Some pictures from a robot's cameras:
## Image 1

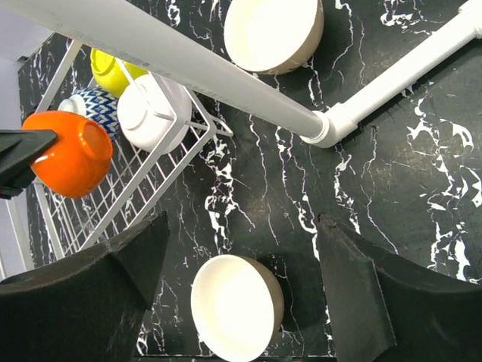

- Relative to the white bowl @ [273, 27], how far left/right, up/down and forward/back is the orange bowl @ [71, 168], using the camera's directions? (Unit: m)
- 0.235 m left, 0.151 m down and 0.025 m forward
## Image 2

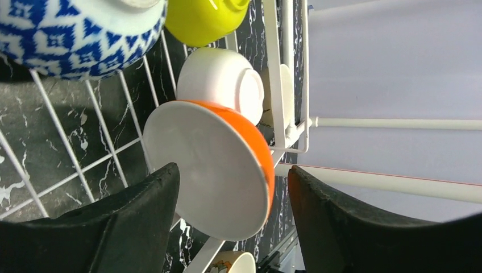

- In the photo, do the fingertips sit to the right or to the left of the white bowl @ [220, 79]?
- Right
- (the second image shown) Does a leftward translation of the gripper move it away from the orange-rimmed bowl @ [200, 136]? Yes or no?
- No
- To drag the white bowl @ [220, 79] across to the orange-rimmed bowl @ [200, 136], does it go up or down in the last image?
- Down
